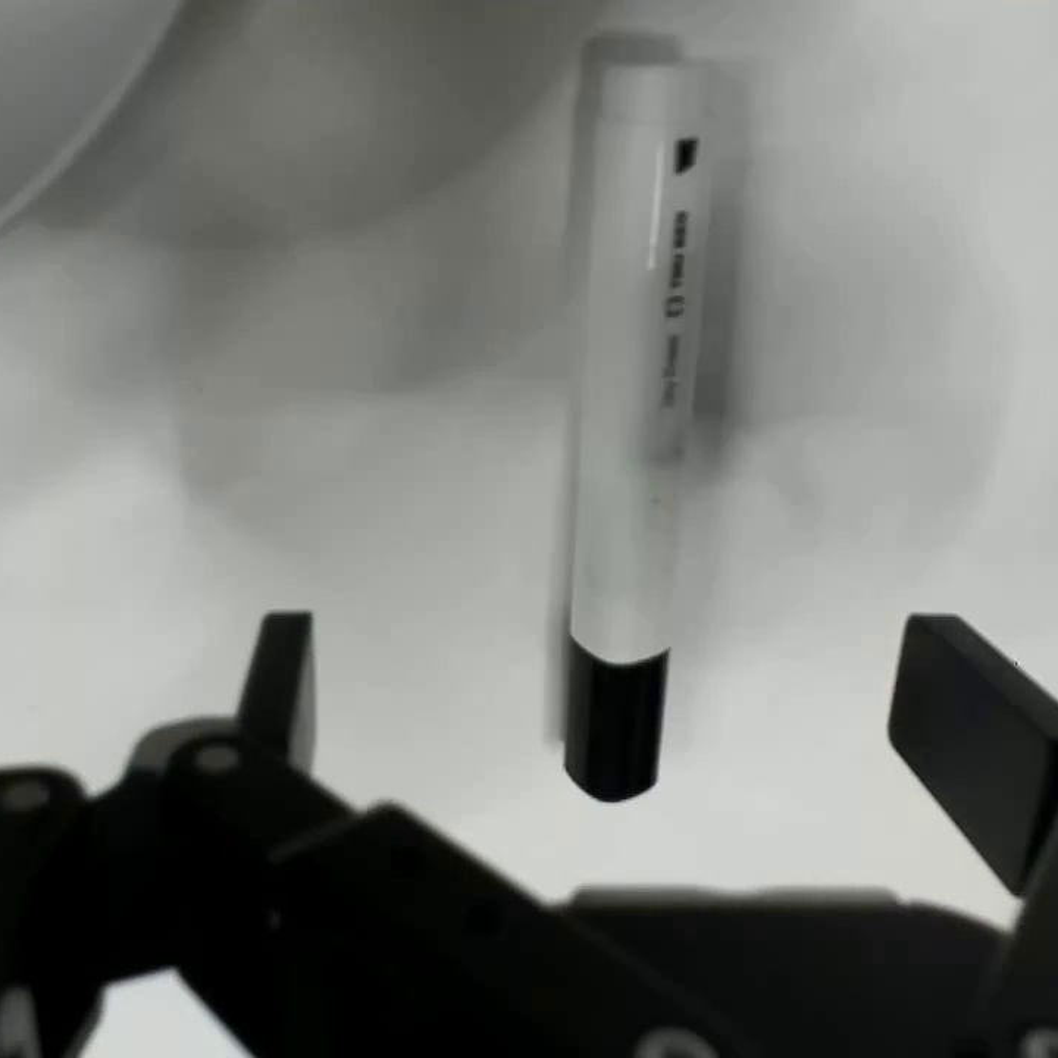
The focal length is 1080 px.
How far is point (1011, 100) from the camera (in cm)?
17.9
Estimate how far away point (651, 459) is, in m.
0.204
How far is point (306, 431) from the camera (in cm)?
20.7
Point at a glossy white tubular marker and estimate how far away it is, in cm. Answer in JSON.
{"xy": [642, 185], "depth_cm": 18.4}
